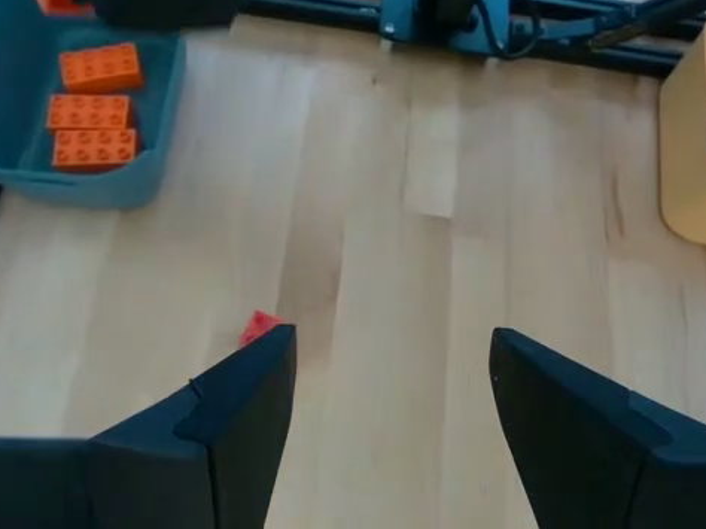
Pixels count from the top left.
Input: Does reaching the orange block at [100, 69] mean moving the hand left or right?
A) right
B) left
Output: B
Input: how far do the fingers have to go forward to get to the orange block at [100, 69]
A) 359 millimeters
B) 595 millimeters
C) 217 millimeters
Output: A
